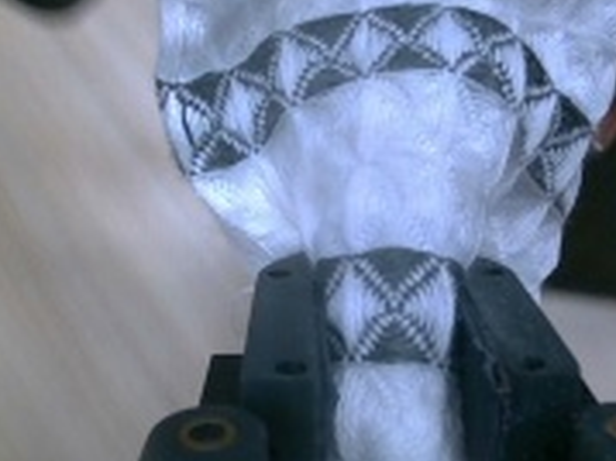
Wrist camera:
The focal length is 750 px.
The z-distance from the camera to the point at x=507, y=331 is 8 centimetres.
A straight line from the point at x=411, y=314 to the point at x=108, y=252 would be 18 centimetres long.
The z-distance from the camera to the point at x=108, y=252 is 24 centimetres.
